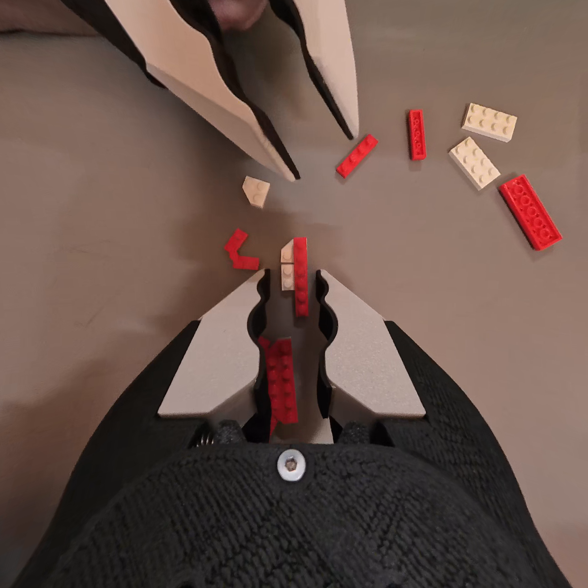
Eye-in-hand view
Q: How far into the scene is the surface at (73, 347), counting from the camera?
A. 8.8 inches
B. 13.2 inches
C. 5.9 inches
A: C
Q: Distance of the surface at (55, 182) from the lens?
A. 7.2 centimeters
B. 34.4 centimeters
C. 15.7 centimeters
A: C
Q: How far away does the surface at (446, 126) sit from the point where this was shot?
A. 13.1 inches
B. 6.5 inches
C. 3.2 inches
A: B
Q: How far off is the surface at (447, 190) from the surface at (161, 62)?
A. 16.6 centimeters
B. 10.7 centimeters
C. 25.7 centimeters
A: A
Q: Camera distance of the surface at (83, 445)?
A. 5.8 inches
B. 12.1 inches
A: A
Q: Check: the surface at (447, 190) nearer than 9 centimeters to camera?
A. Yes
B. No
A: B
